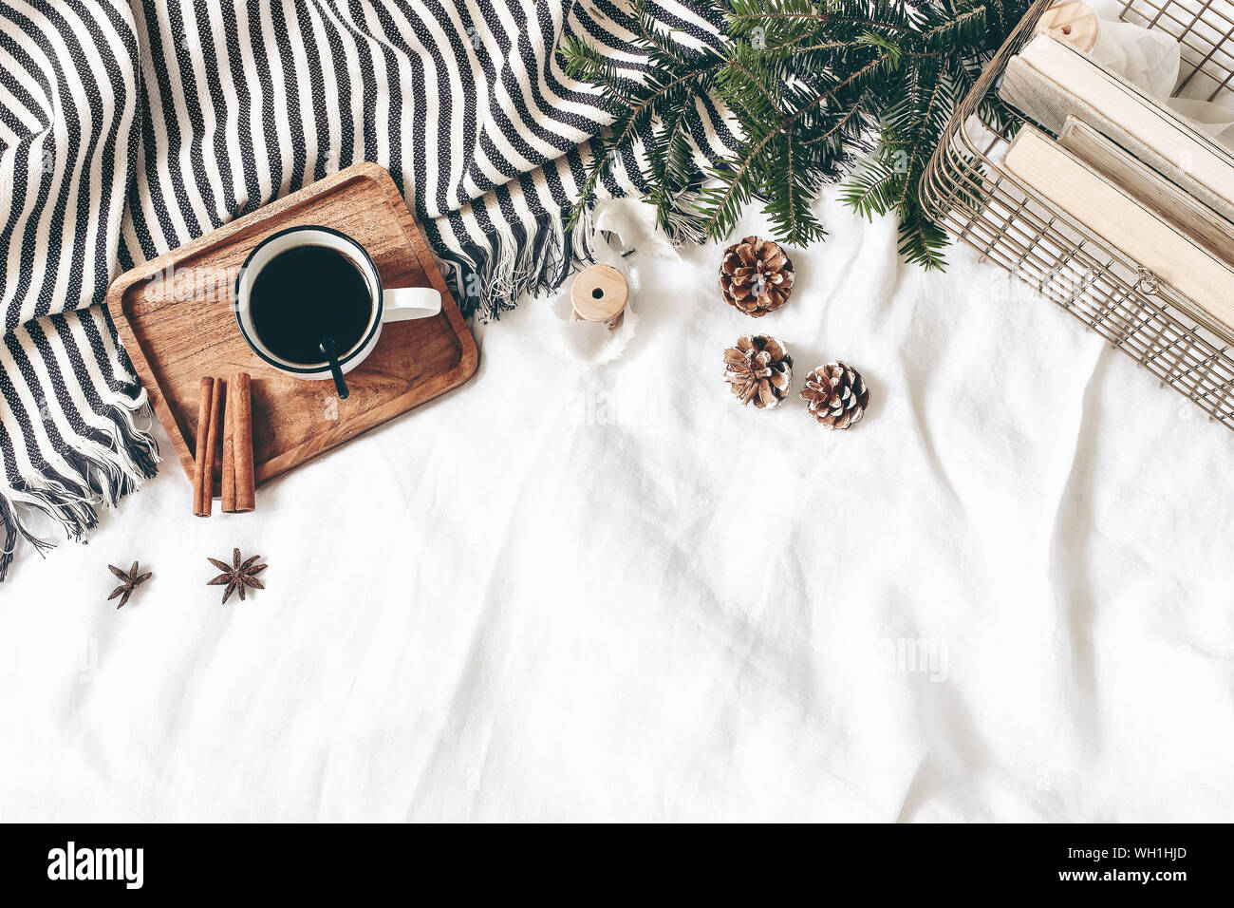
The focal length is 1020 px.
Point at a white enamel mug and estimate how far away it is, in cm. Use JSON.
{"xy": [364, 263], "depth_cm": 57.8}
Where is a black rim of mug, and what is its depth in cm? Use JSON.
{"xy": [324, 364], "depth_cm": 57.5}
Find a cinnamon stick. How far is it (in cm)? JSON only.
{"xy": [204, 451], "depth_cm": 60.6}
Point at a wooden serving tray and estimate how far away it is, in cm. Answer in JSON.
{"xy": [211, 341], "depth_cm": 61.3}
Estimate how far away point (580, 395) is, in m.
0.621
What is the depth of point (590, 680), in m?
0.600
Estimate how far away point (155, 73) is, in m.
0.617
